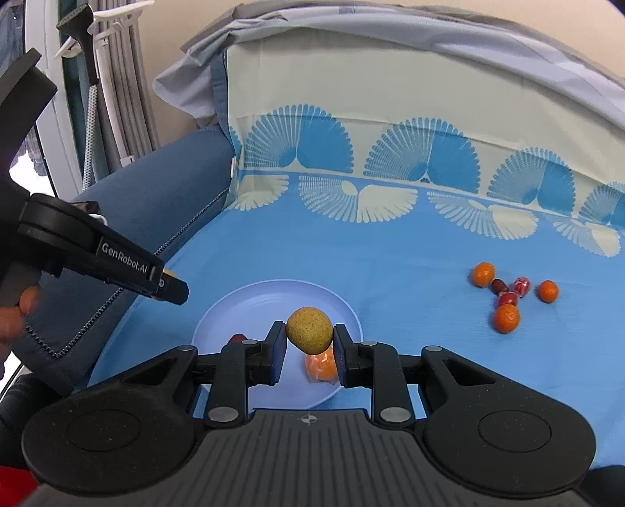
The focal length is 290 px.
**With fake shallow focus locked on the nearest part of the scene, which of the smaller yellow-tan fruit at (309, 326) or the orange fruit at (506, 319) would look softer?**
The orange fruit

**If the photo is rotated 180 degrees, on which side of the smaller yellow-tan fruit at (309, 326) does the orange fruit at (506, 319) appear, right or left?**
Left

**If a text caption were centered exactly between the orange fruit at (506, 319) and the smaller yellow-tan fruit at (309, 326), on which side of the caption would the smaller yellow-tan fruit at (309, 326) be: left or right?**
Left

